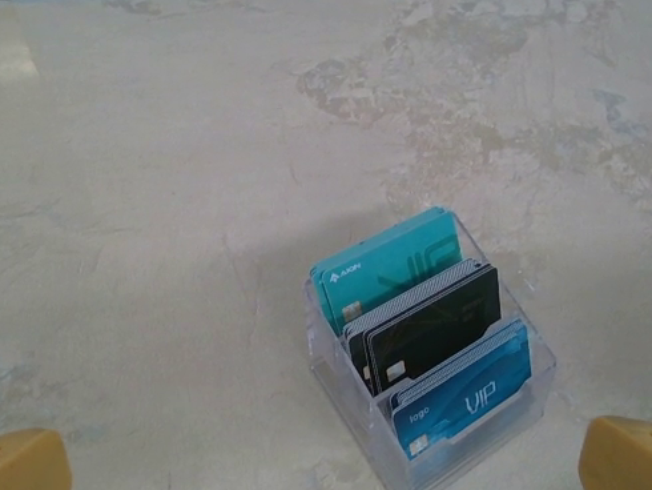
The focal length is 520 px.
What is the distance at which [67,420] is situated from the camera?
27.4 centimetres

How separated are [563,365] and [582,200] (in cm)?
14.7

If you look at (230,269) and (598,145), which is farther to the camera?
(598,145)

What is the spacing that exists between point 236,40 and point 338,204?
0.20m

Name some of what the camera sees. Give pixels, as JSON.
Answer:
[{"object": "clear box", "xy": [451, 478]}]

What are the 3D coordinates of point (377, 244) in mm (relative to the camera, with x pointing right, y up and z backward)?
(27, 0, -274)

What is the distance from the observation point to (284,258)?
347 mm

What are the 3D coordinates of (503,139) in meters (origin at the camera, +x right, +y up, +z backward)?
(0.148, 0.088, -0.436)

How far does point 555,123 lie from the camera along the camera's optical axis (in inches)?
17.94

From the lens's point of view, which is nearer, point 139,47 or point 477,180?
point 477,180

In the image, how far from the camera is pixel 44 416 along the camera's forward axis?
274 mm

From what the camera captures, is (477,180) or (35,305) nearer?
(35,305)

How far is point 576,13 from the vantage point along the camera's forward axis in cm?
55.9

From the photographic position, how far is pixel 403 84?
46.1 centimetres

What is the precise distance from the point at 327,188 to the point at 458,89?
0.17m

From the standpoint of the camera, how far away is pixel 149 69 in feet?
1.43

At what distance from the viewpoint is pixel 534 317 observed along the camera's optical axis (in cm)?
34.3

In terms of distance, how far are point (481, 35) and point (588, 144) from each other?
0.16 m
